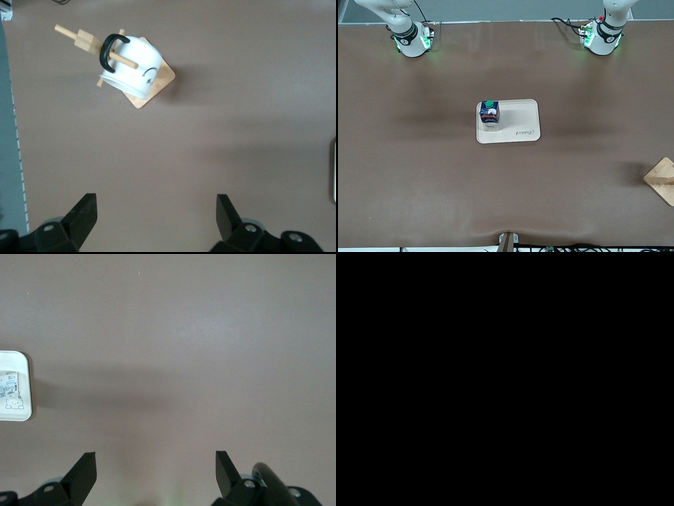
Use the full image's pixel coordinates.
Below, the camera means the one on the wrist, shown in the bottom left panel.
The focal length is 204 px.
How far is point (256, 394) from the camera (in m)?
0.602
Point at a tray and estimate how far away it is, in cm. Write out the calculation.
Position in the image: (24, 367)
Opposite edges: (15, 351), (15, 421)
Apparent size = 421 - 351 = 70 px
True size: about 22.2 cm
Distance from the camera = focal length * true size / apparent size = 204 * 22.2 / 70 = 64.7 cm
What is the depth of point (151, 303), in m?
0.566
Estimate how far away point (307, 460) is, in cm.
63.5
